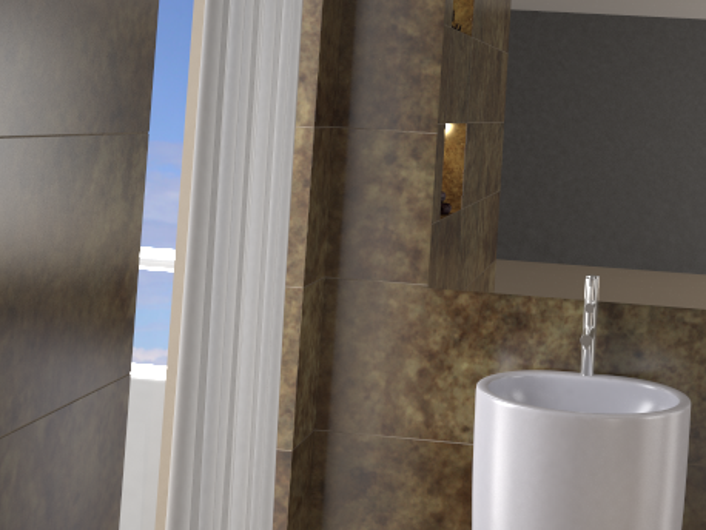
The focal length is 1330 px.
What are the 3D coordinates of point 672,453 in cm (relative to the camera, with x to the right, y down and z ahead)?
(65, 38, 278)

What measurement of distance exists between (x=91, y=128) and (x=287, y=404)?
136 centimetres

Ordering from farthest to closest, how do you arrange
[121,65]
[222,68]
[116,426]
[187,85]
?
[187,85], [222,68], [116,426], [121,65]

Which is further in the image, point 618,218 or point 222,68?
point 618,218

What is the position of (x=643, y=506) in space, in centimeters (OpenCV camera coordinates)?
(58, 47, 274)

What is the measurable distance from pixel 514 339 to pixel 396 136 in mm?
548

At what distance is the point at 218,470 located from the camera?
2384 millimetres

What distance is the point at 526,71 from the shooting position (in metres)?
3.08

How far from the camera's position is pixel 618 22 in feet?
9.92

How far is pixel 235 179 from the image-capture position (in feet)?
7.63

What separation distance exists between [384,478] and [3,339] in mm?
1724

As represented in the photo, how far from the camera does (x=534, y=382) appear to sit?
10.1 ft

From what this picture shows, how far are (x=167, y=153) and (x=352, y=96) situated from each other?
0.46m

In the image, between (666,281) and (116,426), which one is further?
(666,281)

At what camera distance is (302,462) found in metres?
3.21

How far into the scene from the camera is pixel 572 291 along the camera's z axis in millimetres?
3114

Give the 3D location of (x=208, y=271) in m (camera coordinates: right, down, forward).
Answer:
(-0.23, 0.01, 2.22)

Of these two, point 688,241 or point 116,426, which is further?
point 688,241

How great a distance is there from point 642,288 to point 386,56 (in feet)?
2.66

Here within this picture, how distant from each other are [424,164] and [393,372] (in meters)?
0.49

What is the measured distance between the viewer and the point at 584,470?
8.90 ft

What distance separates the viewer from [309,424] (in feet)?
10.6

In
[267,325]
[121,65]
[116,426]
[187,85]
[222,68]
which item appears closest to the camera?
[121,65]
